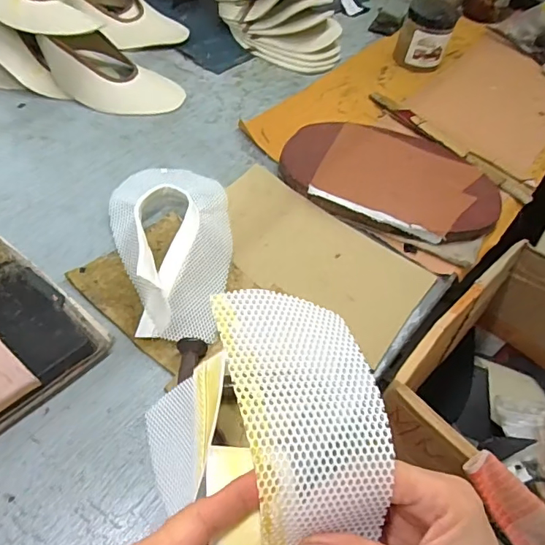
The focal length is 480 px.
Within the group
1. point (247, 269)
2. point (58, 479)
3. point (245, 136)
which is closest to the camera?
point (58, 479)

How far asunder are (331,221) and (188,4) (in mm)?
650

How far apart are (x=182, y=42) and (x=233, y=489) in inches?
34.70

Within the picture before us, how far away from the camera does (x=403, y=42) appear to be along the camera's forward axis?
959 millimetres

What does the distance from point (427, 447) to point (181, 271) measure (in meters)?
0.321

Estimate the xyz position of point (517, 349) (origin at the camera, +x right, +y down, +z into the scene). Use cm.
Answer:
(38.7, 12.4, 77.1)

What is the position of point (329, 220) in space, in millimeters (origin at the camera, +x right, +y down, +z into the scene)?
(75, -67, 651)

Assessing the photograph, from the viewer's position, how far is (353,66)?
95.0 centimetres

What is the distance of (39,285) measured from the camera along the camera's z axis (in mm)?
501

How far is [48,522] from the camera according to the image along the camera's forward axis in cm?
37.9

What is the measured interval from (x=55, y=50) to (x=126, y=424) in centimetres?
60.1

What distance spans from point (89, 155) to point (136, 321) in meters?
0.300

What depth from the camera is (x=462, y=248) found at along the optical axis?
0.644 m

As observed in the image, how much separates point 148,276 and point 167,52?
1.997 feet

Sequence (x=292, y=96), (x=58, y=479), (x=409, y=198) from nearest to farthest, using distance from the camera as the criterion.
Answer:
(x=58, y=479)
(x=409, y=198)
(x=292, y=96)

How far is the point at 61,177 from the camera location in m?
0.644

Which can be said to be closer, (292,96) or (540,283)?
(540,283)

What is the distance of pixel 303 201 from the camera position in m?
0.662

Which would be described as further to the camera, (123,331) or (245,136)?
(245,136)

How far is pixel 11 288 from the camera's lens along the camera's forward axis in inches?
18.68

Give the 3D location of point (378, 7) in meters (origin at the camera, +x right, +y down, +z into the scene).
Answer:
(0.233, -0.583, 1.116)

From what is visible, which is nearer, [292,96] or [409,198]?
[409,198]

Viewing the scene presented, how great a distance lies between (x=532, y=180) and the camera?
777 millimetres
